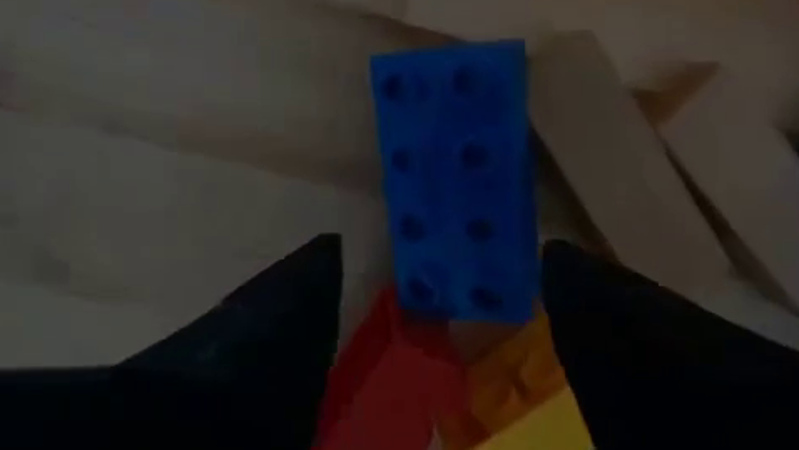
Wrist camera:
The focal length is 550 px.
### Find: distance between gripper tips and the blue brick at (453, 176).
22 mm

